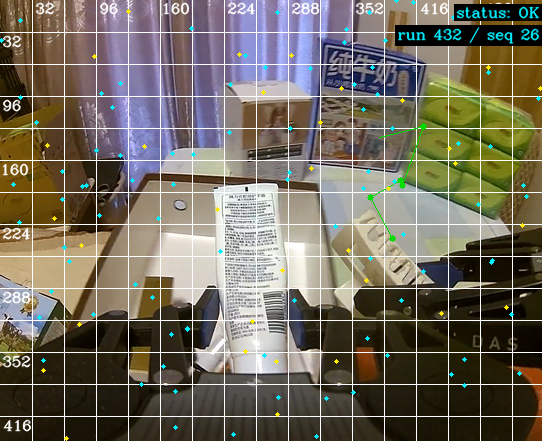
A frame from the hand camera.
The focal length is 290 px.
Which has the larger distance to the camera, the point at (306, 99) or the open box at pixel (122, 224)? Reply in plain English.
It would be the point at (306, 99).

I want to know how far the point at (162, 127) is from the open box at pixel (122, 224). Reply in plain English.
~1325 millimetres

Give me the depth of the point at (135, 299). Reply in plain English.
About 360 millimetres.

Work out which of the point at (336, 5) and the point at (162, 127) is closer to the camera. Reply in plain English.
Should be the point at (336, 5).

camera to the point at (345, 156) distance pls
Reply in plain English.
The point at (345, 156) sits about 645 millimetres away.

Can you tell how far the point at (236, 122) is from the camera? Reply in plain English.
Roughly 496 millimetres from the viewpoint.

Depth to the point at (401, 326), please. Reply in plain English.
83 millimetres.

